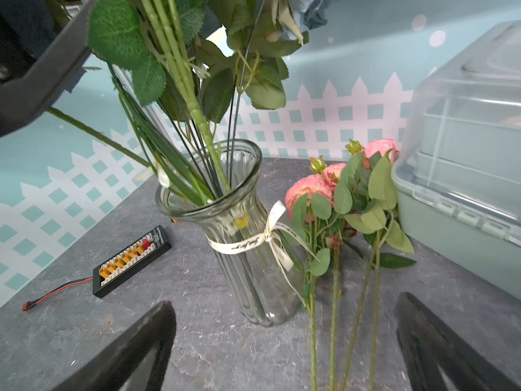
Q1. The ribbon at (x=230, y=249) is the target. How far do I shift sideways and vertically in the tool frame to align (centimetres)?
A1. 5 cm to the left, 5 cm down

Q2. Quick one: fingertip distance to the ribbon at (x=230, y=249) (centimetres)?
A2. 13 cm

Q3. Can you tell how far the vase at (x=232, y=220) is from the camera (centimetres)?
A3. 19 cm

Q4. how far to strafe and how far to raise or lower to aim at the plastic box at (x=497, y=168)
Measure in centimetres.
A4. 19 cm to the right, 2 cm up

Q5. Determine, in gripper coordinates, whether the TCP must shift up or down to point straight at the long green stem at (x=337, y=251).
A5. down

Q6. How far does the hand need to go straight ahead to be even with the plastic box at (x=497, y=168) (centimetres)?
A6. 12 cm

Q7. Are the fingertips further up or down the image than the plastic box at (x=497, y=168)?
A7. down

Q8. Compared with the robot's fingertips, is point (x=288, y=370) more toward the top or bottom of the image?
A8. bottom

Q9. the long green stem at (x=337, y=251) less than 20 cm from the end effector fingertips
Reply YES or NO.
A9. NO

